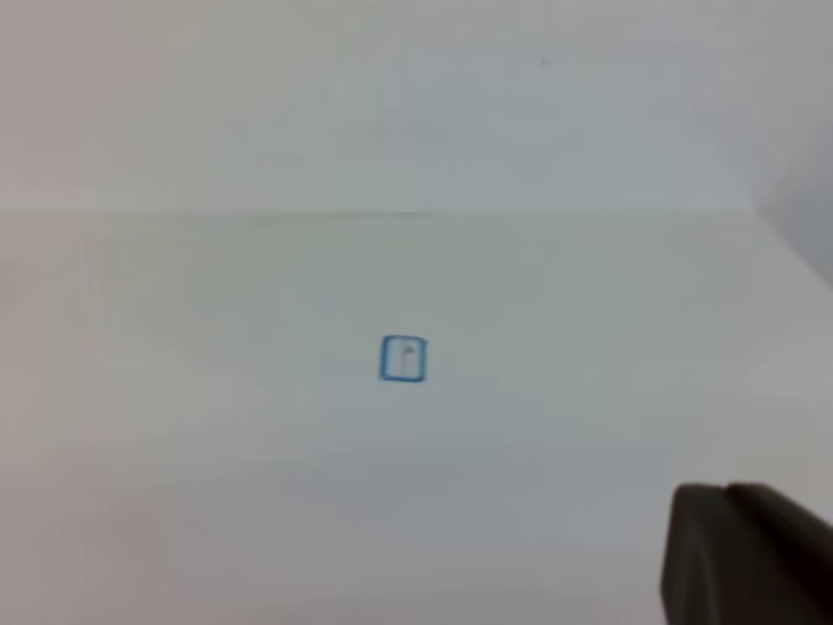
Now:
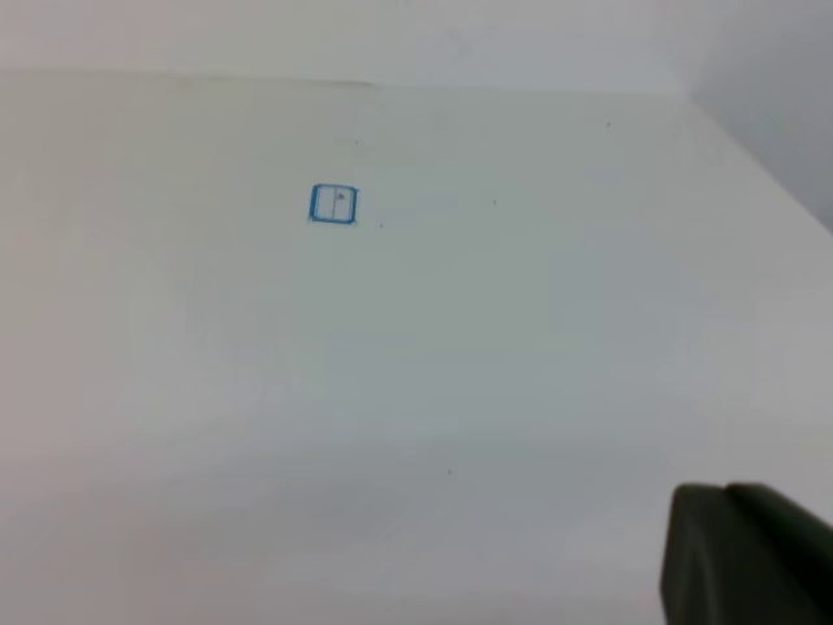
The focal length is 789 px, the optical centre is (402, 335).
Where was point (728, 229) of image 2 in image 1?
[803, 380]
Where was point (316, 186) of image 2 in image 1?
[386, 339]
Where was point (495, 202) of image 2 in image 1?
[562, 352]
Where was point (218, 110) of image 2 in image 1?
[293, 251]
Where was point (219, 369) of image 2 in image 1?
[292, 560]
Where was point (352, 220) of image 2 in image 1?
[421, 378]
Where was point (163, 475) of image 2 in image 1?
out of view
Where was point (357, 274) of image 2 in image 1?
[426, 442]
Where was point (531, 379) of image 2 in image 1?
[601, 570]
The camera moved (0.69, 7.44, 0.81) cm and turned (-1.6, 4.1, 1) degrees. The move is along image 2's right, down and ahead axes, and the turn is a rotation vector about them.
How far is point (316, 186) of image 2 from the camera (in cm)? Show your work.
Same point in image 1: (386, 339)
Lens distortion: small
Corrected for the turn = (386, 339) rotated by (1.6, -4.1, -1) degrees = (329, 318)
Shift in y = 318 - 186 = 132 px
Pixels from centre = 318 - 335 = -17 px
Depth = (focal length * move down - pixels from centre * move ahead) / shift = (789 * 7.44 - (-17) * 0.81) / 132 = (5870.16 - (-13.77)) / 132 = 5883.93 / 132 = 44.6 cm
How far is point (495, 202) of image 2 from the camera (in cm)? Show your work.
Same point in image 1: (562, 352)
Lens distortion: small
Corrected for the turn = (562, 352) rotated by (1.6, -4.1, -1) degrees = (504, 328)
Shift in y = 328 - 202 = 126 px
Pixels from centre = 328 - 335 = -7 px
Depth = (focal length * move down - pixels from centre * move ahead) / shift = (789 * 7.44 - (-7) * 0.81) / 126 = (5870.16 - (-5.67)) / 126 = 5875.83 / 126 = 46.6 cm
